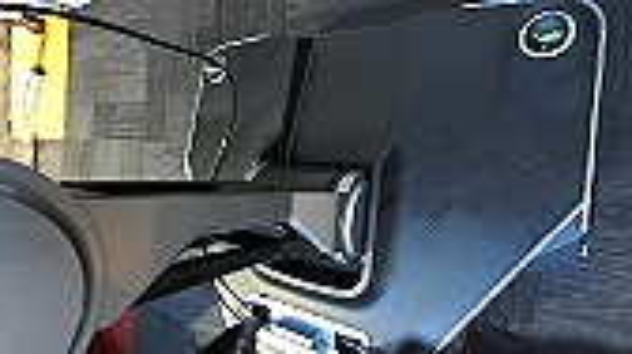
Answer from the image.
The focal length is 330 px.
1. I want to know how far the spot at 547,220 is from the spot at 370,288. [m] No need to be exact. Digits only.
0.23
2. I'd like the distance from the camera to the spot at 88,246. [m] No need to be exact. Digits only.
0.15
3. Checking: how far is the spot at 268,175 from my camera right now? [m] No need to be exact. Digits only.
0.48
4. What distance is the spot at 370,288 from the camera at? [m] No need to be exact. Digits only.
0.45
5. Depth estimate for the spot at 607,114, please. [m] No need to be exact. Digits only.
0.57
